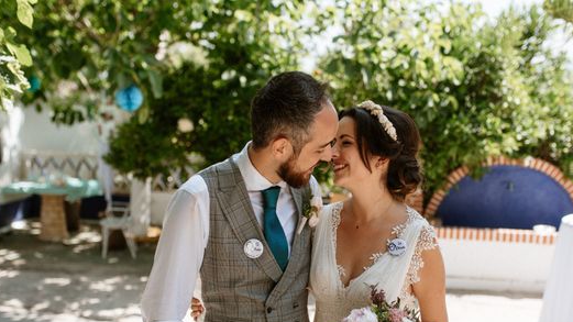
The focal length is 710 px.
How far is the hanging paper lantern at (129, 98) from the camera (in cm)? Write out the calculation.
Opposite edges: (114, 98), (143, 98)
Actual size ≈ 27.1 cm
Size in pixels = 143 - 114 = 29 px
Depth = focal length * actual size / size in pixels = 710 * 27.1 / 29 = 663.5 cm
